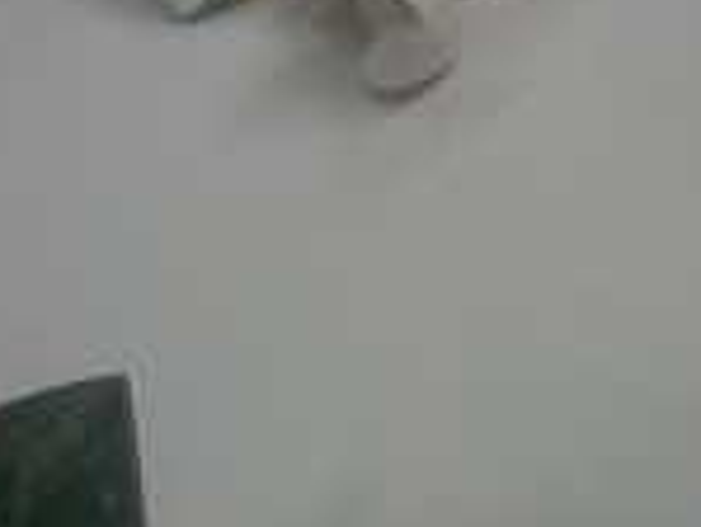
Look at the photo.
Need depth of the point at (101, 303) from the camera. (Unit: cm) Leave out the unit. 22.0
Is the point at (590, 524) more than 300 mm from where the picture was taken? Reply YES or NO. NO
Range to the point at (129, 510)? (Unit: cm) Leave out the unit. 8.6
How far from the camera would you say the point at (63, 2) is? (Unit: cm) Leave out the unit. 31.1
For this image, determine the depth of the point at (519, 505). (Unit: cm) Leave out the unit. 17.1
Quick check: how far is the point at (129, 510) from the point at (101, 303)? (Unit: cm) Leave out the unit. 13.8
